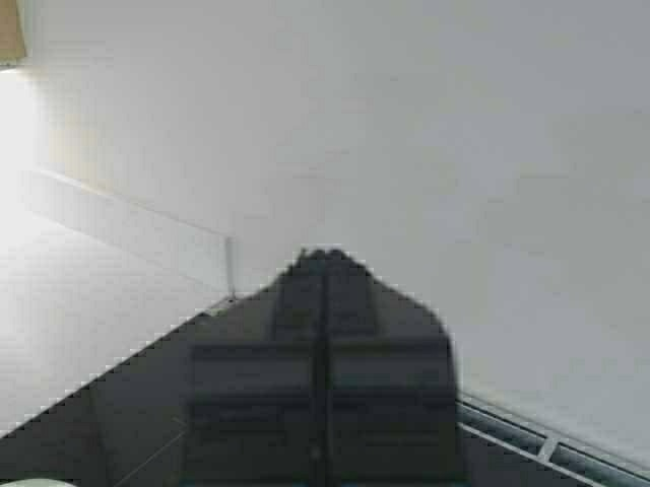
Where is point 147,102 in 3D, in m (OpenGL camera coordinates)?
(-0.319, 0.193, -1.010)

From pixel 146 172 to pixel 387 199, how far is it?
0.46 m

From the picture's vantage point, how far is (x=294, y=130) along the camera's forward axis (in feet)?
2.84

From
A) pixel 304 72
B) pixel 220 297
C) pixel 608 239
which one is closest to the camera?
pixel 608 239

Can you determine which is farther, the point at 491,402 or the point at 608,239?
the point at 491,402

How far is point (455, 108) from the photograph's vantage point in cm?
73.0

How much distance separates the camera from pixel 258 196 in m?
0.94

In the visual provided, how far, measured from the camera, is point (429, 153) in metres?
0.77

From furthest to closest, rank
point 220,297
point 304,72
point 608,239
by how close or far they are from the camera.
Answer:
1. point 220,297
2. point 304,72
3. point 608,239

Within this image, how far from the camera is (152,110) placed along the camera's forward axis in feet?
3.31

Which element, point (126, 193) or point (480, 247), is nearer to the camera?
point (480, 247)

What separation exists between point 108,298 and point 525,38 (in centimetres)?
73.4

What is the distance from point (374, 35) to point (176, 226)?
1.618 feet

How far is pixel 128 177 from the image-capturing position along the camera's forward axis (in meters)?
1.10

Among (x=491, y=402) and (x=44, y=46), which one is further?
(x=44, y=46)

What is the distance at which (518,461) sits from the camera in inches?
29.29

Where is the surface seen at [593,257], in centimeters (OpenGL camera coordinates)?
(25.9, -3.2, -70.3)

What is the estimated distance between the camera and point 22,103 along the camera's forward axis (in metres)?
1.21

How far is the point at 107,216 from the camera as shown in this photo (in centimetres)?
116.7

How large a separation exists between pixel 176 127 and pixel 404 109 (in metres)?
0.40

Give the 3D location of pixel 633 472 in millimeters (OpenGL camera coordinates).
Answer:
(320, -281, -744)

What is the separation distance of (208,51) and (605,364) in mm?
651

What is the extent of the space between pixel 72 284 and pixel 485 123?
0.73 meters
